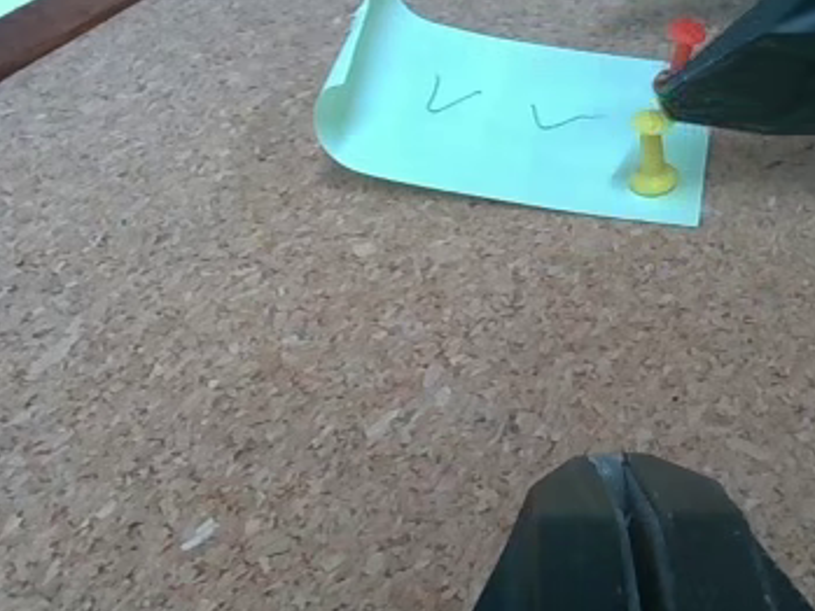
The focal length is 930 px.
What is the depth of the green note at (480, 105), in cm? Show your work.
True size ≈ 6.9 cm
Endpoints: (341, 52), (701, 190)
Apparent size = sqrt((701 - 341)^2 + (190 - 52)^2) = 386 px
Distance = focal length * true size / apparent size = 930 * 6.9 / 386 = 16.6 cm
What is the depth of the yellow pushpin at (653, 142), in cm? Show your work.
True size ≈ 1.4 cm
Endpoints: (653, 110), (653, 194)
Apparent size = 194 - 110 = 84 px
Distance = focal length * true size / apparent size = 930 * 1.4 / 84 = 15.5 cm
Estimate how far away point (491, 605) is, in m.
0.082
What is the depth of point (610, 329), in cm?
12.8
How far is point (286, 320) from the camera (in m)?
0.131
